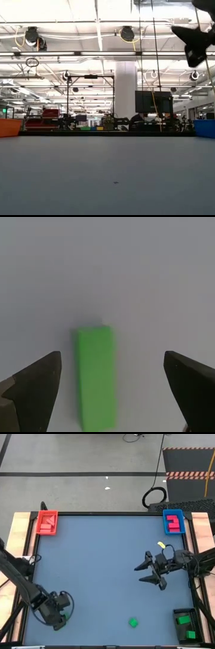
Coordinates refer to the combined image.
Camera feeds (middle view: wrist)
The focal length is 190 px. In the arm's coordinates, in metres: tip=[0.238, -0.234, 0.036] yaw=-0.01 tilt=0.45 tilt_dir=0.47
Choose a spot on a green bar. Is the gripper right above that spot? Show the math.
Green bar: at (95, 377)
Where the gripper would land: (91, 347)
Offset right in the picture ≈ 0.004 m
Offset up in the picture ≈ -0.024 m
Picture right, in the arm's axes = (cos(yaw), sin(yaw)) = (cos(-0.01), sin(-0.01)) = (1.000, -0.010)
Picture up, in the arm's axes = (-sin(yaw), cos(yaw)) = (0.010, 1.000)
Move = offset right × picture right + offset up × picture up = 0.004 × (1.000, -0.010) + (-0.024) × (0.010, 1.000) = (0.004, -0.024) m
New position = tip + move = (0.238, -0.234) + (0.004, -0.024) = (0.242, -0.258) m
Distance to move = √(0.004² + (-0.024)²) = 0.024 m
Lined up (within 0.02 m)? 0.024 ≥ 0.02, so no
